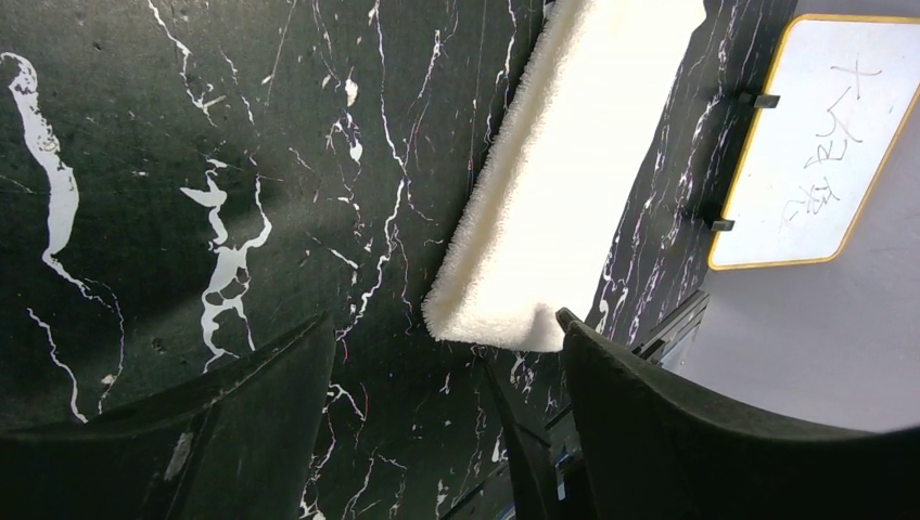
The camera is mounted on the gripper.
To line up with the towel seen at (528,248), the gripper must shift right.
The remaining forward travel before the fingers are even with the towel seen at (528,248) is 9.5 cm.
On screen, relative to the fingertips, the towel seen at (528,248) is higher.
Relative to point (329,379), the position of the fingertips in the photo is higher.
